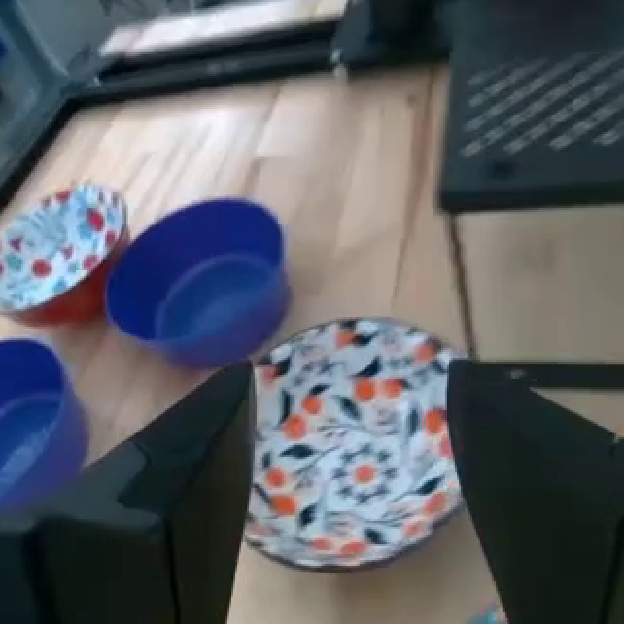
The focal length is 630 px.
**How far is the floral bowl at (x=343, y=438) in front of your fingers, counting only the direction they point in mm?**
approximately 177mm

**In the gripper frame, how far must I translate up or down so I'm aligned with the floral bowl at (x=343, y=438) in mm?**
down by 127mm

